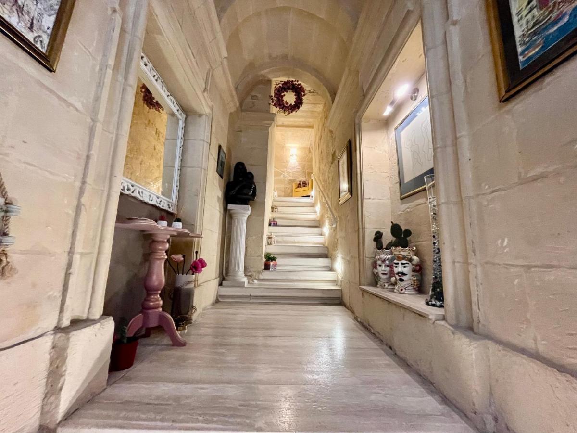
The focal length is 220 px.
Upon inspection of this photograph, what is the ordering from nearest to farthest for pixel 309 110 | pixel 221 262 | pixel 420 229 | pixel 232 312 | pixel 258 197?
pixel 420 229 → pixel 232 312 → pixel 221 262 → pixel 258 197 → pixel 309 110

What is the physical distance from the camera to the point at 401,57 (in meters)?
1.61

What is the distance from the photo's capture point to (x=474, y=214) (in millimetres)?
947

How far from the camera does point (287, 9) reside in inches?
107

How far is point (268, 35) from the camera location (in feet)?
9.86

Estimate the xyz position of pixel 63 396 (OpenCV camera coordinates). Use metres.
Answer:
(-0.81, 0.65, 0.80)

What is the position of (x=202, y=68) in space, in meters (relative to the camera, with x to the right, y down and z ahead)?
(-0.82, -1.40, 2.11)

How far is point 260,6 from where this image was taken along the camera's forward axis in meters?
2.60

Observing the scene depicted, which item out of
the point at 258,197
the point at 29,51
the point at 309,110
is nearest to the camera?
the point at 29,51

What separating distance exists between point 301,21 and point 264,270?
3.39m

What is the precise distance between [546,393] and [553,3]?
46.5 inches

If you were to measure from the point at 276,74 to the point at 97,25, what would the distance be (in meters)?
3.02

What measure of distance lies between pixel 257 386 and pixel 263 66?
3.90 metres

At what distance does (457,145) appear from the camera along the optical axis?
101cm

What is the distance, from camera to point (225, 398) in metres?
0.95

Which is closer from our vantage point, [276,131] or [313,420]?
[313,420]

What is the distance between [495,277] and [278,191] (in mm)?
7005

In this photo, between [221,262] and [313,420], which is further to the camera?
[221,262]

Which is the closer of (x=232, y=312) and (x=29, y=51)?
(x=29, y=51)

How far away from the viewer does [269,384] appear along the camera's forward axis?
1050 millimetres

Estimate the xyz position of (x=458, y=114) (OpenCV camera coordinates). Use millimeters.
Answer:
(778, -464, 1014)

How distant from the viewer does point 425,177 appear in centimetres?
146

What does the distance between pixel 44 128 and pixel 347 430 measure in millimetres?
1511
